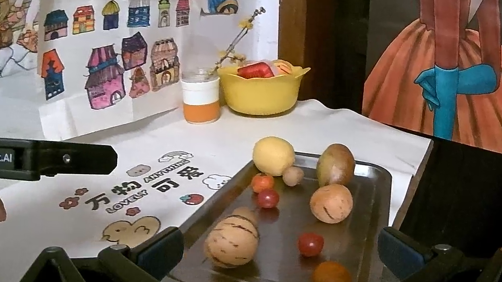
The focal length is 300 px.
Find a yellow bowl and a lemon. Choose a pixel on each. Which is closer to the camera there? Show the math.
Yellow bowl: at (256, 96), depth ≈ 62.1 cm
Lemon: at (273, 154), depth ≈ 40.8 cm
Comparison: 40.8 < 62.1
Closer to the camera: lemon
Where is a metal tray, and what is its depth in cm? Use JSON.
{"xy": [276, 281], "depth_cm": 25.0}
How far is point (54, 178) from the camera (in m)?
0.383
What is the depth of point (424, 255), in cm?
8.8
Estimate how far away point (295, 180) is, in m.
0.398
